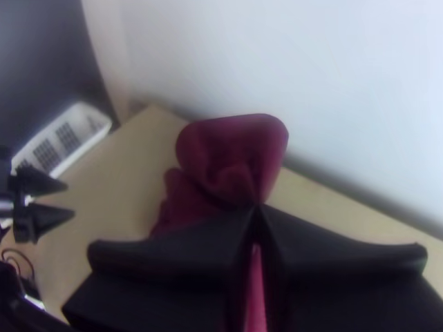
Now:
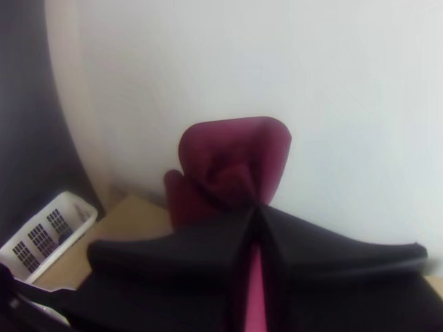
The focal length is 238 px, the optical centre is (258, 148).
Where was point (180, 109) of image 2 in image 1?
[229, 5]
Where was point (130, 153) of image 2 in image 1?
[158, 58]
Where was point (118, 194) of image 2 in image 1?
[137, 106]
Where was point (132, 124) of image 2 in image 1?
[165, 24]
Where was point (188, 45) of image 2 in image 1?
out of view
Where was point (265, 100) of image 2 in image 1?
[340, 4]
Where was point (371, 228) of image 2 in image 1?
[421, 181]
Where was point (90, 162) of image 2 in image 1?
[110, 73]
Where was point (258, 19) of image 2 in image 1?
out of view
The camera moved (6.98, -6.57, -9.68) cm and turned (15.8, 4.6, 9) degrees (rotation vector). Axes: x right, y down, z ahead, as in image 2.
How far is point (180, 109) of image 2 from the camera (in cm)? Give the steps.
Match in image 1: (229, 5)
Lens distortion: too large to triangulate
Estimated depth ≈ 64.2 cm
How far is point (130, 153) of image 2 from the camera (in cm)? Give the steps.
Match in image 1: (158, 58)
Lens distortion: too large to triangulate
Estimated depth ≈ 87.3 cm
